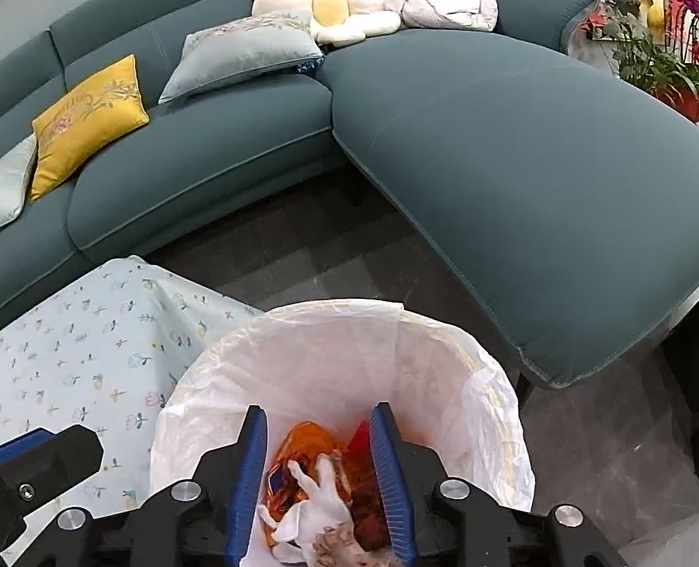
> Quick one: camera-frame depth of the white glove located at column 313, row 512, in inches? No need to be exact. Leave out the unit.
13
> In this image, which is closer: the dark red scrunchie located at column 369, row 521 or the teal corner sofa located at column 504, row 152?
dark red scrunchie
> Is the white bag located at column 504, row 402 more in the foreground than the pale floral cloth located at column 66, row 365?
yes
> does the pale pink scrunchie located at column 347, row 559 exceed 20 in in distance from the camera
no
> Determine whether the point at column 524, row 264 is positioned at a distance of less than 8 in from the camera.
no
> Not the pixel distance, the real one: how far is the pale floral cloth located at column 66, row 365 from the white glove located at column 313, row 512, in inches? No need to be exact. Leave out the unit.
12
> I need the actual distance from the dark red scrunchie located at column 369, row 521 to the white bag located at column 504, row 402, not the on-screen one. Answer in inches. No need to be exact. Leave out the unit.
6
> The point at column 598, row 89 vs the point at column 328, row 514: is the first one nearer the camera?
no
